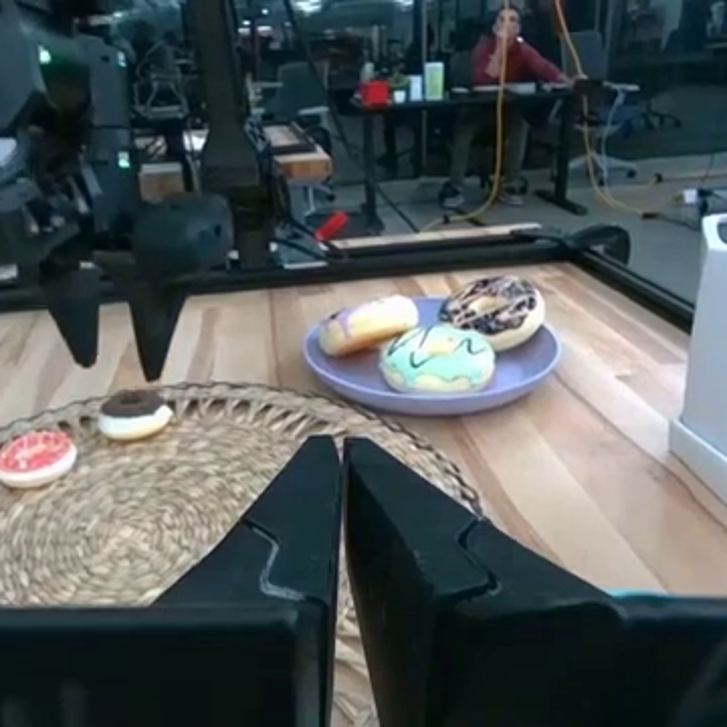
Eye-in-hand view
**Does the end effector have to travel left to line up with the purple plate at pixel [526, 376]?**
No.

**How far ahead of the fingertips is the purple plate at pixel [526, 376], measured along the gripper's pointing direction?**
13.8 inches.

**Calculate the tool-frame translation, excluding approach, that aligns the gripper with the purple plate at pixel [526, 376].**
6.3 inches to the right and 4.7 inches down.

